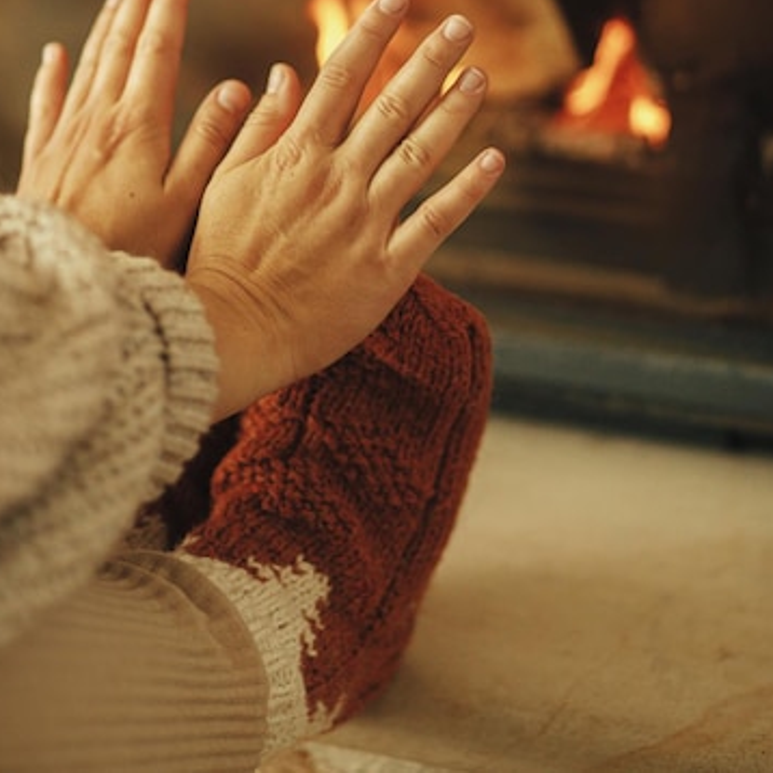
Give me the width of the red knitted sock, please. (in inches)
4.2 inches
